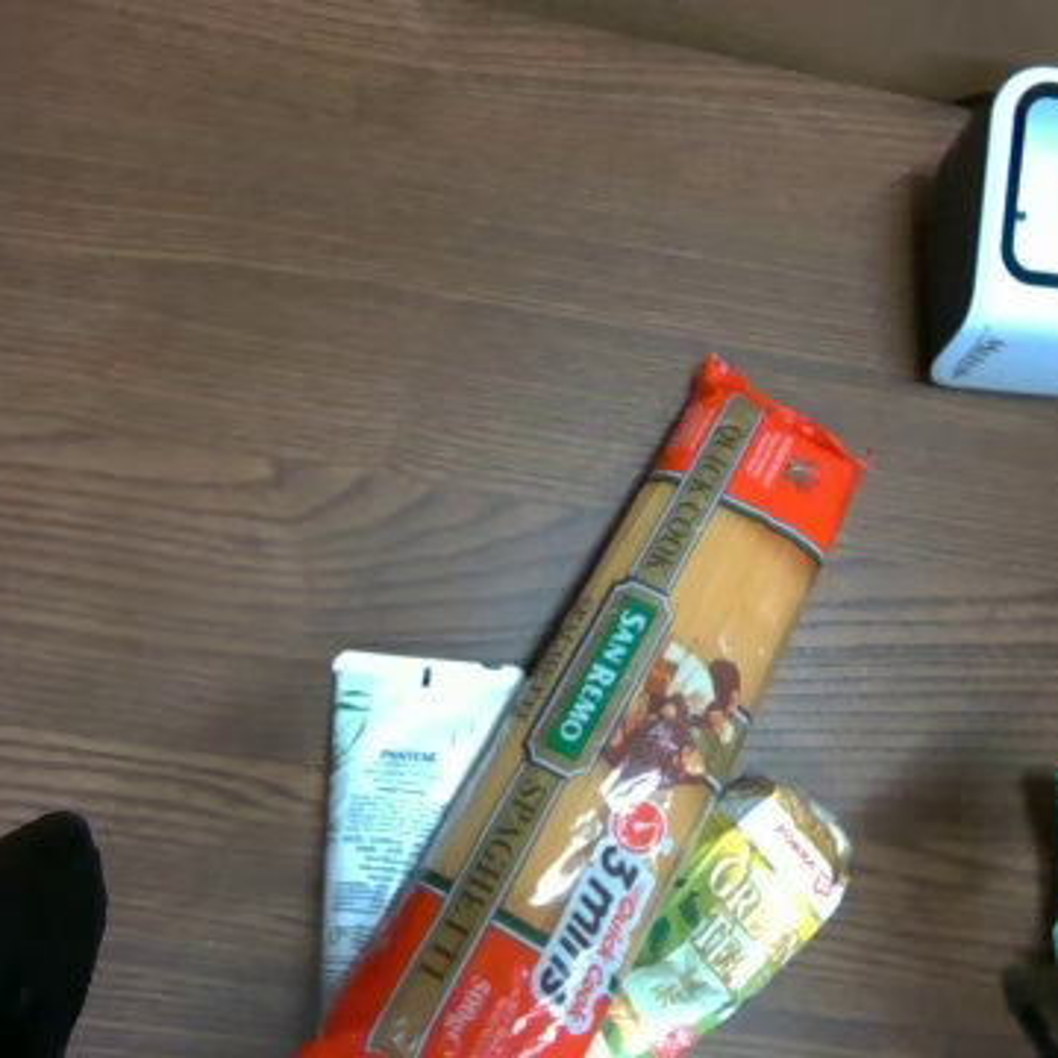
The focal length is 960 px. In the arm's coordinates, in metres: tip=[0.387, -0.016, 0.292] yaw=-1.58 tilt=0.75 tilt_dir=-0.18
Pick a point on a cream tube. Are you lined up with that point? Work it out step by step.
Cream tube: at (418, 706)
Going straight down, the gripper lands at: (470, 822)
Offset right in the picture ≈ -0.019 m
Offset up in the picture ≈ 0.042 m
Picture right, in the arm's axes = (cos(yaw), sin(yaw)) = (cos(-1.58), sin(-1.58)) = (-0.009, -1.000)
Picture up, in the arm's axes = (-sin(yaw), cos(yaw)) = (1.000, -0.009)
Move = offset right · picture right + offset up · picture up = -0.019 · (-0.009, -1.000) + 0.042 · (1.000, -0.009) = (0.042, 0.019) m
Target = tip + move = (0.387, -0.016) + (0.042, 0.019) = (0.429, 0.003) m
Distance to move = √(0.042² + 0.019²) = 0.046 m
Lined up (within 0.02 m)? 0.046 ≥ 0.02, so no
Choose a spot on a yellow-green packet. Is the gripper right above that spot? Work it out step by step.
Yellow-green packet: at (756, 886)
Going straight down, the gripper lands at: (470, 822)
Offset right in the picture ≈ 0.104 m
Offset up in the picture ≈ -0.022 m
Picture right, in the arm's axes = (cos(yaw), sin(yaw)) = (cos(-1.58), sin(-1.58)) = (-0.009, -1.000)
Picture up, in the arm's axes = (-sin(yaw), cos(yaw)) = (1.000, -0.009)
Move = offset right · picture right + offset up · picture up = 0.104 · (-0.009, -1.000) + (-0.022) · (1.000, -0.009) = (-0.023, -0.104) m
Target = tip + move = (0.387, -0.016) + (-0.023, -0.104) = (0.364, -0.120) m
Distance to move = √((-0.023)² + (-0.104)²) = 0.107 m
Lined up (within 0.02 m)? 0.107 ≥ 0.02, so no
